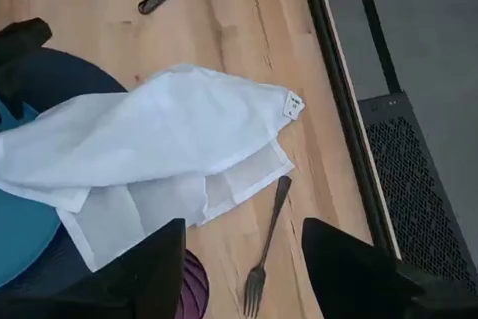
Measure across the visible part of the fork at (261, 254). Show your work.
Actual span ~ 20.8 cm
Edge pixels: (246, 316), (282, 176)
Span in the image = sqrt((282 - 246)**2 + (316 - 176)**2) = 145 px
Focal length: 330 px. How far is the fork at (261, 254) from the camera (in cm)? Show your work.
Distance from the camera = focal length * actual span / span in the image = 330 * 20.8 / 145 = 47.3 cm
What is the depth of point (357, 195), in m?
0.52
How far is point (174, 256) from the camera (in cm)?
8.6
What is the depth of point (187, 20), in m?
0.52
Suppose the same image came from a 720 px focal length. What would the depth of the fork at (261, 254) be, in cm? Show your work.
Distance from the camera = focal length * actual span / span in the image = 720 * 20.8 / 145 = 103.3 cm
